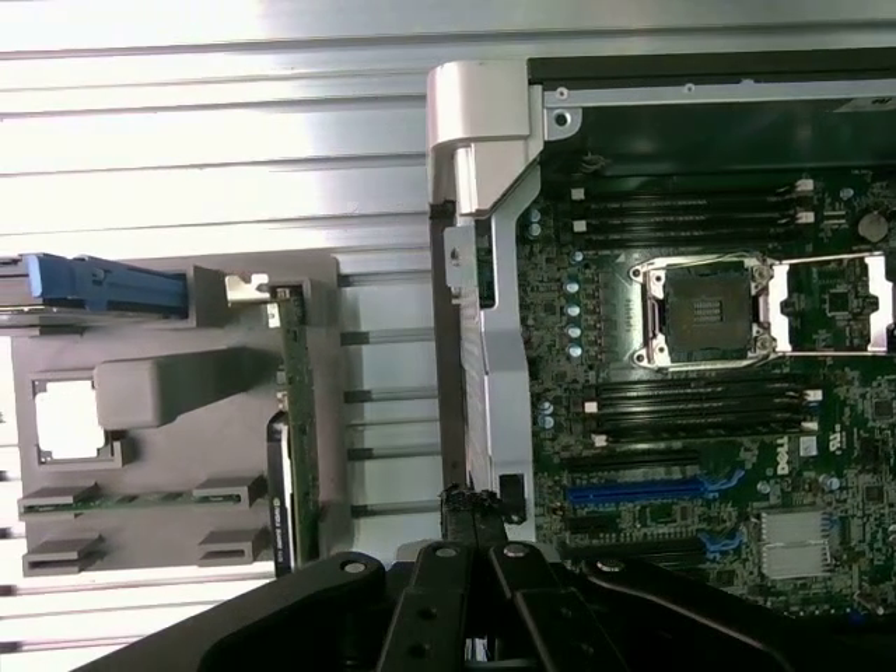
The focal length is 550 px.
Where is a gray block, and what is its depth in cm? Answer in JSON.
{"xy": [147, 392], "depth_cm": 23.0}
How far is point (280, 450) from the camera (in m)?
0.297
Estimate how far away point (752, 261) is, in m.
0.362
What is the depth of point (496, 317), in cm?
22.6
